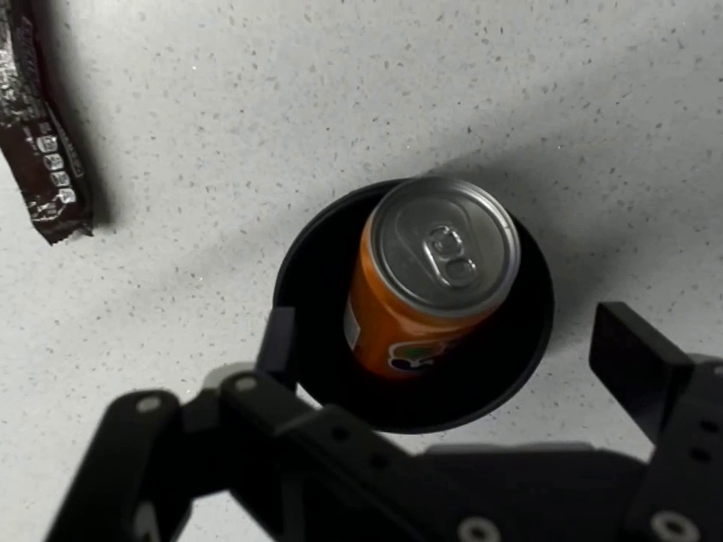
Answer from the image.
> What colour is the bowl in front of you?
The bowl is black.
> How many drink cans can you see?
There is one drink can.
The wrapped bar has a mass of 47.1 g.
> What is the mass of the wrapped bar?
47.1 g.
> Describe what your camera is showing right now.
An orange soda can with a silver top sits in a black bowl on a pale speckled surface, with a dark wrapped bar at the upper left and black gripper fingers along the bottom.
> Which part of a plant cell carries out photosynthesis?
Photosynthesis takes place in the chloroplasts.
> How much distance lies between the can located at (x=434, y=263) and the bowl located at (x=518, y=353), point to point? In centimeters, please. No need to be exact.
Roughly 8 cm.
